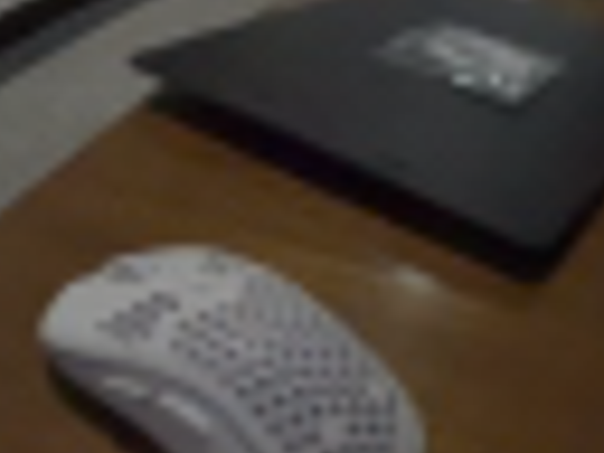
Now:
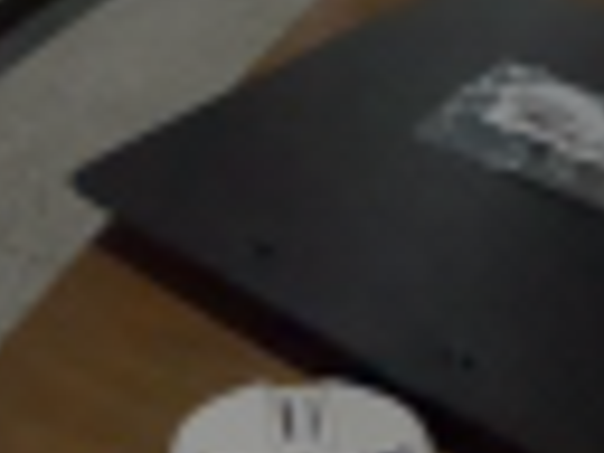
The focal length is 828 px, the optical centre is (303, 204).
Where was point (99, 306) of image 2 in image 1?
[145, 137]
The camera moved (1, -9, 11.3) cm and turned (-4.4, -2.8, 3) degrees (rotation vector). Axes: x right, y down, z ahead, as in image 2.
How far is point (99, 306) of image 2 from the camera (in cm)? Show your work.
Match in image 1: (145, 137)
Lens distortion: too large to triangulate
Estimated depth: about 26.5 cm
